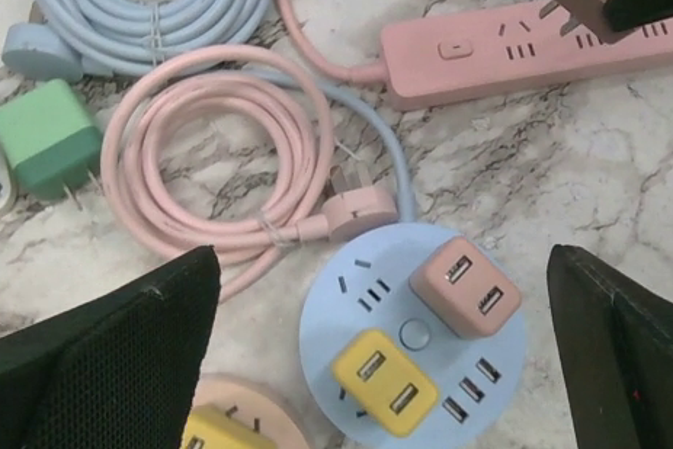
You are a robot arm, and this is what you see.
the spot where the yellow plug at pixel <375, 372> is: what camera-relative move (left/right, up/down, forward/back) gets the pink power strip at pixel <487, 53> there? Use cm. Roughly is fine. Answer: Left by 5 cm, then down by 14 cm, then back by 10 cm
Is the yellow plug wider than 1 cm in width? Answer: Yes
